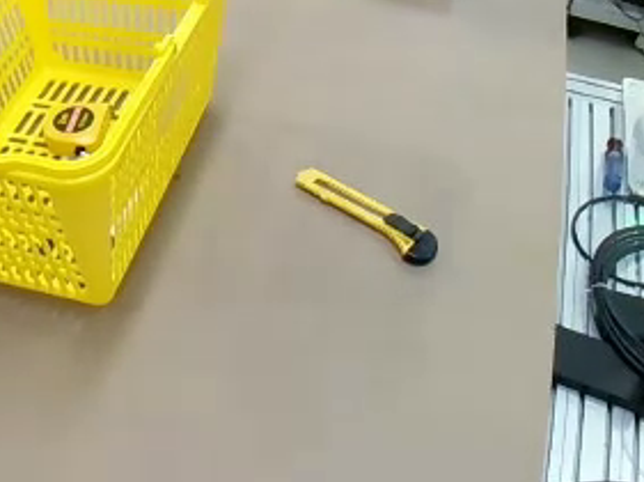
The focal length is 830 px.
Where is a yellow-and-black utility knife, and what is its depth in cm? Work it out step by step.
Position in the image: (415, 242)
Edge pixels: (296, 178), (434, 255)
Span in the image = √((434 − 296)² + (255 − 178)²) = 158 px
Actual span ≈ 14.3 cm
Distance = focal length × actual span ÷ span in the image = 830 × 14.3 ÷ 158 = 75.1 cm
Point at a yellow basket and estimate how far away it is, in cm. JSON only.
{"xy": [58, 3], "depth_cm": 77.8}
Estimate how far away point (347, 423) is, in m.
0.60
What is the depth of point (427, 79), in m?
0.85
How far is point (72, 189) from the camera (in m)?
0.49
